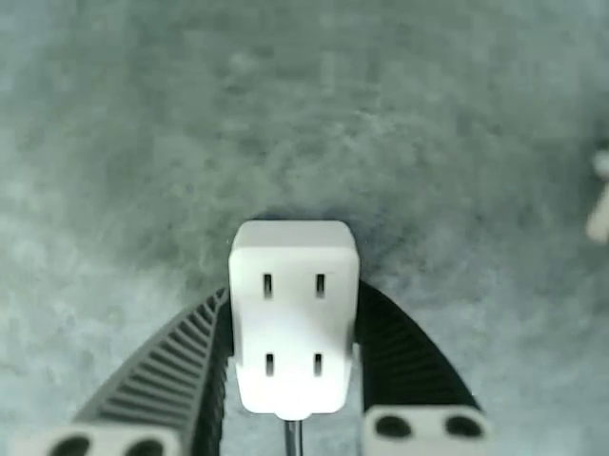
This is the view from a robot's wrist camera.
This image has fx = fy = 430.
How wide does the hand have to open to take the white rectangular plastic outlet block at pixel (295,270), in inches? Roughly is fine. Approximately 1 inch.
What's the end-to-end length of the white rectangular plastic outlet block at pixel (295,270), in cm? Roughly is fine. Approximately 6 centimetres.
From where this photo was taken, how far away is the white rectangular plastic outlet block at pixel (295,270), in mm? Approximately 99 millimetres.
